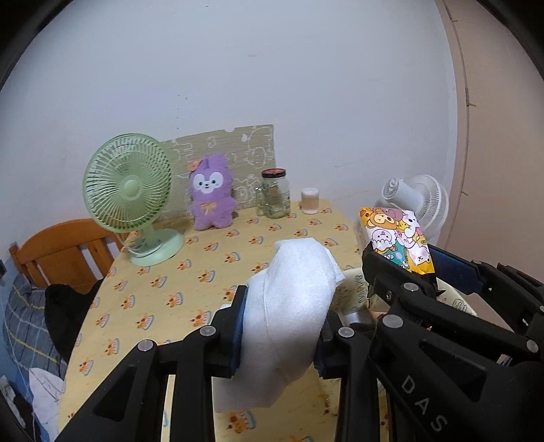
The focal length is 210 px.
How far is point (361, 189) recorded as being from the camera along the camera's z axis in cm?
79.2

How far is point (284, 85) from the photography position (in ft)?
1.771

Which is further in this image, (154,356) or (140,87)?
(140,87)

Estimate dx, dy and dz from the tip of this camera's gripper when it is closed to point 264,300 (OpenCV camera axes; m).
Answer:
(-0.004, -0.008, -0.042)

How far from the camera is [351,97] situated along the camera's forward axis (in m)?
0.595

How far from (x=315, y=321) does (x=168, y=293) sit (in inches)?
15.45

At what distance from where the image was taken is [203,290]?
38.6 cm

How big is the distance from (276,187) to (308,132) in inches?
9.64

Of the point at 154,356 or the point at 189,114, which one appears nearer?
the point at 154,356

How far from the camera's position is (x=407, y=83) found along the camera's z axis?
22.89 inches

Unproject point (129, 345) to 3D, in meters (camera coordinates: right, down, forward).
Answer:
(-0.251, 0.186, 0.262)

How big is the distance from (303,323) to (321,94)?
73.7cm

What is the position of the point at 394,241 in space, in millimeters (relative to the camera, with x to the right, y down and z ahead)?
(76, 2, 118)

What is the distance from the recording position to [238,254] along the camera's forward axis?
19.08 inches

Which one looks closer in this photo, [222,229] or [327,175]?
[222,229]

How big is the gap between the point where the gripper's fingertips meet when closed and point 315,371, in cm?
18.4

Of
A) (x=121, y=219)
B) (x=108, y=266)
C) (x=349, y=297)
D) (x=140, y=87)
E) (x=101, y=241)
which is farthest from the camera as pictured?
(x=108, y=266)

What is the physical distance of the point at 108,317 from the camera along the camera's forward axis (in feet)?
1.015

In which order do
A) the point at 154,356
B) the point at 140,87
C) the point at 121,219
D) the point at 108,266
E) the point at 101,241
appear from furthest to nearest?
the point at 108,266, the point at 101,241, the point at 140,87, the point at 121,219, the point at 154,356

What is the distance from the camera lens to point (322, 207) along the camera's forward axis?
26.73 inches

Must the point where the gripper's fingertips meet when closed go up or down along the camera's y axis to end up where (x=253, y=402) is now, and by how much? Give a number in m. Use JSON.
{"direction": "down", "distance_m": 0.053}

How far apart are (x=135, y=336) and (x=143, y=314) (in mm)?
54

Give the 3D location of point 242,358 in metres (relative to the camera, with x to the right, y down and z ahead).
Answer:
(-0.014, 0.051, 0.078)

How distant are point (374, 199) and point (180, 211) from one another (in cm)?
78.0

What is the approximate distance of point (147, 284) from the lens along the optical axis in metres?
0.403

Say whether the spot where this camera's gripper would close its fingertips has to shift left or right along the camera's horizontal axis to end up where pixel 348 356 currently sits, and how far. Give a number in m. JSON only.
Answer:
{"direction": "right", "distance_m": 0.027}

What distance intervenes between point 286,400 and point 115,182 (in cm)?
46.6
